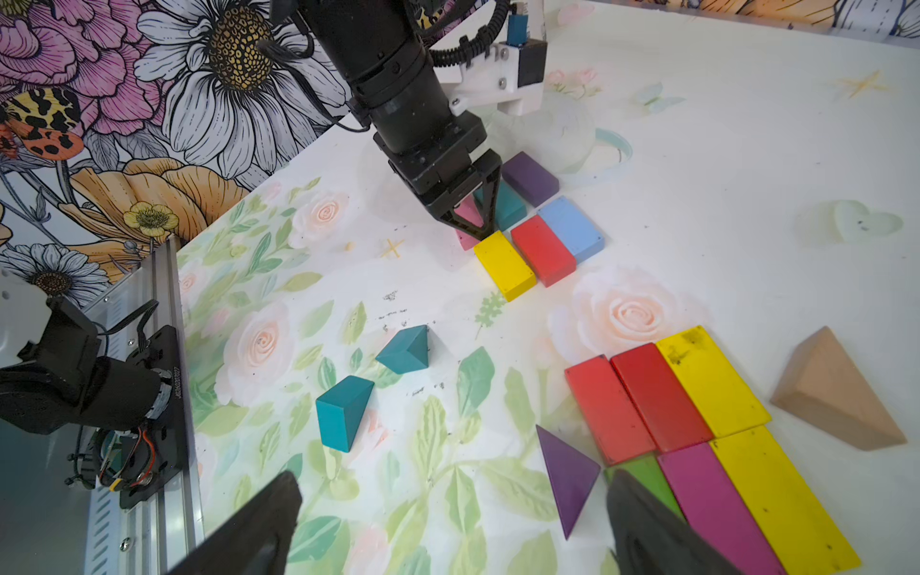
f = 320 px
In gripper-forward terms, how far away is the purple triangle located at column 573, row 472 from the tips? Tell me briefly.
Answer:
Around 6.2 cm to go.
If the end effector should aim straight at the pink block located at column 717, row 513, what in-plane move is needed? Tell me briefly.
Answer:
Roughly 13.7 cm to the right and 7.9 cm down.
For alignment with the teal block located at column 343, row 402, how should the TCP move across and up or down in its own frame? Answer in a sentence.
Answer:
Aligning the claw with the teal block located at column 343, row 402 in gripper coordinates takes 8.9 cm to the left and 9.8 cm down.
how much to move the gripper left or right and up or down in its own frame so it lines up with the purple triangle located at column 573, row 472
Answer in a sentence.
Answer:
To center the purple triangle located at column 573, row 472 on the tool axis, the gripper moves 6.9 cm to the right and 7.6 cm down.
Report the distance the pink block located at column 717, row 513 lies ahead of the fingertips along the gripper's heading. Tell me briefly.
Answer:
4.2 cm forward.
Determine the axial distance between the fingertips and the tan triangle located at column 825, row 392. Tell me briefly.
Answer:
6.7 cm along the approach axis.
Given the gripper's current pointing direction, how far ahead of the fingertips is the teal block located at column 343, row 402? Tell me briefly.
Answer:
Roughly 13.6 cm.
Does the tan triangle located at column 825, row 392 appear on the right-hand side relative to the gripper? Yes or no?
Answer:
Yes
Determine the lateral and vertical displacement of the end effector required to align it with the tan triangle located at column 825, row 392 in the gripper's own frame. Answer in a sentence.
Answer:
The in-plane displacement from the gripper axis to the tan triangle located at column 825, row 392 amounts to 19.0 cm to the right and 2.4 cm down.
